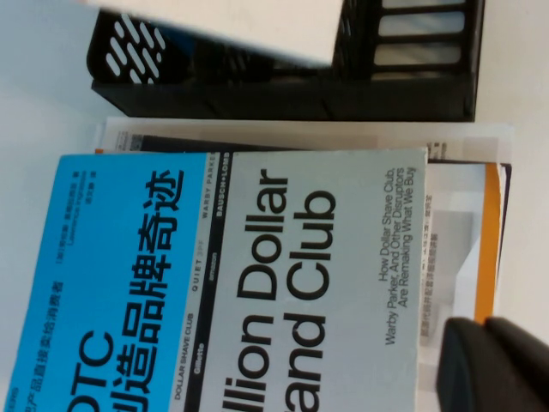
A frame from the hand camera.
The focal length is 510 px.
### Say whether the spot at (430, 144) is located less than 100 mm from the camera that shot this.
Nope.

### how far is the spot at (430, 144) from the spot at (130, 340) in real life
They're about 208 mm apart.

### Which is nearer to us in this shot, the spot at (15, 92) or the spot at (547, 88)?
Going with the spot at (547, 88).

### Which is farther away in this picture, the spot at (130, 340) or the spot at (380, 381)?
I'd go with the spot at (130, 340).

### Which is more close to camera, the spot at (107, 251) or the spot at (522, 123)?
Closer: the spot at (107, 251)

